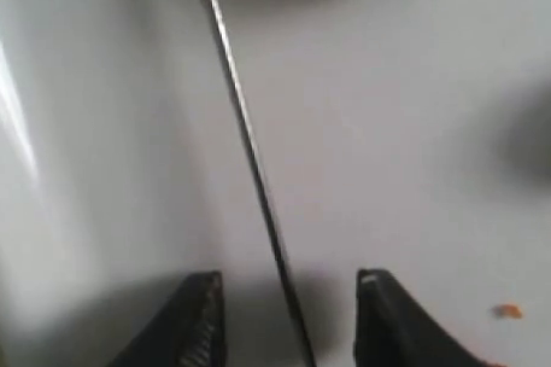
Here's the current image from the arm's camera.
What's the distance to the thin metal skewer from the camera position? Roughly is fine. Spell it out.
Twelve centimetres.
